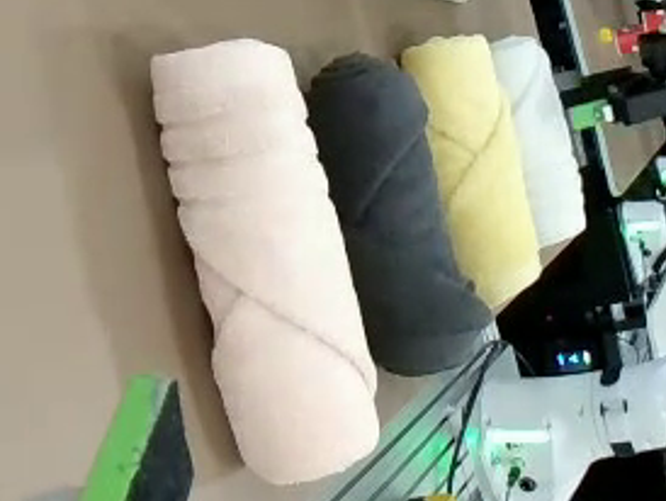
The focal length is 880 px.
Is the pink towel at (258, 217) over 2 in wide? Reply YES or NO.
YES.
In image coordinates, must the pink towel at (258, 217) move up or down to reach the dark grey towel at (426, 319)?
Down.
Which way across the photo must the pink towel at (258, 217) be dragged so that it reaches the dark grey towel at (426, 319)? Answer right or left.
Right.
